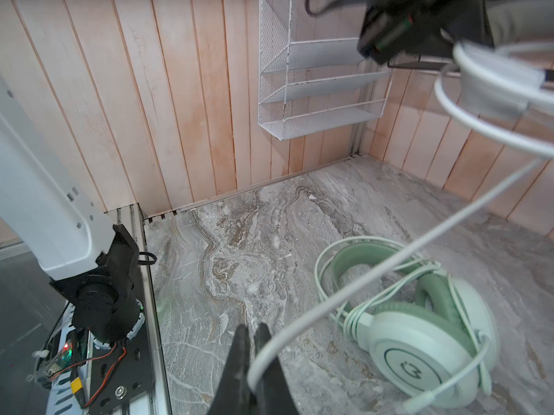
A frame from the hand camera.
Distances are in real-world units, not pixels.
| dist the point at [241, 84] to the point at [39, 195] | 49.1 cm |
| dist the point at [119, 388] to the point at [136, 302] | 10.2 cm |
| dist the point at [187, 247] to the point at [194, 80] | 35.2 cm |
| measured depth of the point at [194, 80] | 50.6 cm |
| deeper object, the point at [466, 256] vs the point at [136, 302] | the point at [466, 256] |
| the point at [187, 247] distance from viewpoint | 45.4 cm |
